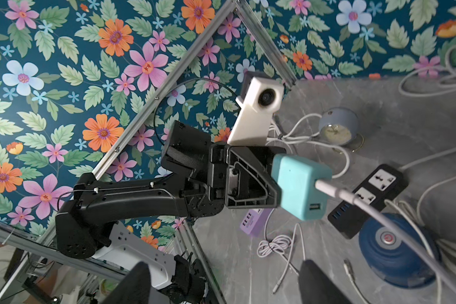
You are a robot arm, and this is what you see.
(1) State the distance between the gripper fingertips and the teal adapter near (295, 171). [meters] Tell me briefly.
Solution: From the fingertips, the distance to the teal adapter near (295, 171) comes to 0.094 m.
